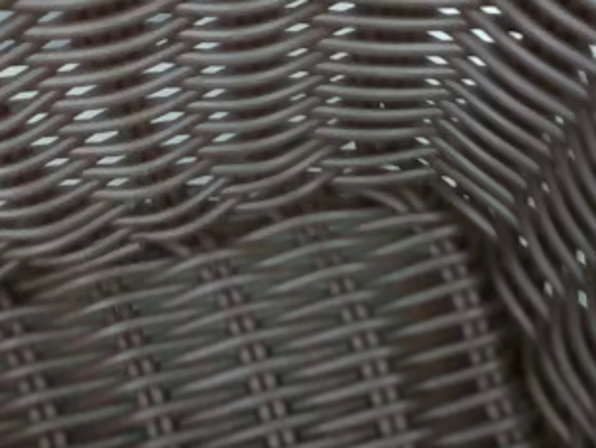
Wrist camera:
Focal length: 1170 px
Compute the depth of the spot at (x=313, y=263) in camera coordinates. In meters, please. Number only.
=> 0.243
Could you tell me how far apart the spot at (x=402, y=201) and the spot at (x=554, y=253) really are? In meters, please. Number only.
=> 0.037
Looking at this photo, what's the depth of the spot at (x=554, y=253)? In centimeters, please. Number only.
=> 21.8
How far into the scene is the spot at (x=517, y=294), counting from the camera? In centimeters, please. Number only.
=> 23.0
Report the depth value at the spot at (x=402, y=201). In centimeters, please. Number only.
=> 24.3
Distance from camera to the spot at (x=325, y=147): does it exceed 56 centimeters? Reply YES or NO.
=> NO.
